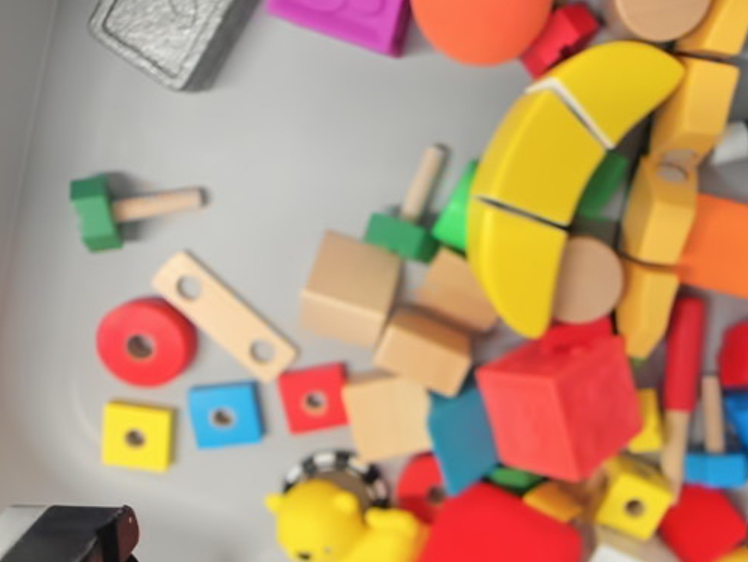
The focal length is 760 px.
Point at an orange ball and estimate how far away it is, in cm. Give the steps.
Location: (480, 8)
Endpoints: (414, 15), (548, 15)
Size in the image = 548 - 414 = 134 px
Physical size ~ 5.7 cm
Distance = focal length * physical size / size in the image = 760 * 5.7 / 134 = 32.3 cm
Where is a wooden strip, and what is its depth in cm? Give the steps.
Location: (226, 315)
Endpoints: (164, 263), (285, 369)
Size in the image = sqrt((285 - 164)**2 + (369 - 263)**2) = 161 px
Physical size ~ 8.4 cm
Distance = focal length * physical size / size in the image = 760 * 8.4 / 161 = 39.7 cm
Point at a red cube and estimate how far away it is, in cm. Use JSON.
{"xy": [560, 403], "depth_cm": 35.5}
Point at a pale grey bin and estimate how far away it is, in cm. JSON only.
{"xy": [270, 116], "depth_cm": 38.9}
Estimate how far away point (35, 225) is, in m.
0.392
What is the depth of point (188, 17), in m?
0.345
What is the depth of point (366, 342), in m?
0.415
